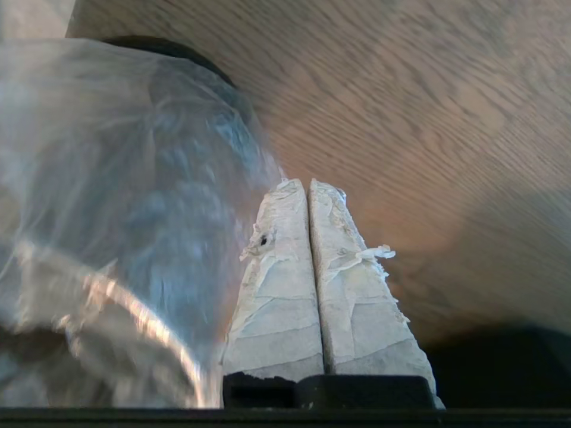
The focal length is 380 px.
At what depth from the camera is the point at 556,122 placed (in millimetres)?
438

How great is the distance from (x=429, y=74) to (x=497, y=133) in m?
0.11

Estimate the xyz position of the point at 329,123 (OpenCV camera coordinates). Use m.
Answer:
(0.049, -0.102, 0.437)

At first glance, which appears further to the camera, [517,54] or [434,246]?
[434,246]

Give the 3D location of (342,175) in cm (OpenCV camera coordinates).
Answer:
(6.8, -4.6, 46.7)

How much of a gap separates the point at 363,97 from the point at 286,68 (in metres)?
0.09

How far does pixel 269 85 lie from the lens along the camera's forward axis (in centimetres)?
41.7

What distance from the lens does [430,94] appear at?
421mm

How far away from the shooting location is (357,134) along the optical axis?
0.44m

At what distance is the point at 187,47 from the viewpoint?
0.40 m

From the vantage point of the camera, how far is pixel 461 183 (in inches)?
18.71

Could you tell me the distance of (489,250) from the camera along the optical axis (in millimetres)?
526

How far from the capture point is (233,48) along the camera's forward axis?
398 mm

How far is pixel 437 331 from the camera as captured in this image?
603 millimetres

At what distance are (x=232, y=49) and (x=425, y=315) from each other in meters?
0.46

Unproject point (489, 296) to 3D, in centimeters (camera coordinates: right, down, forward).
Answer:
(29.8, 12.1, 56.9)

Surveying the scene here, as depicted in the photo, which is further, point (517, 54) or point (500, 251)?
point (500, 251)

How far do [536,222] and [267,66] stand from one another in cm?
39.4

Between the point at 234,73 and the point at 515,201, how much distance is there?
1.238 ft

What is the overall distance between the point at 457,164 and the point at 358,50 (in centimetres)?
18.0

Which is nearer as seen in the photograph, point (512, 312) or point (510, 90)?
point (510, 90)
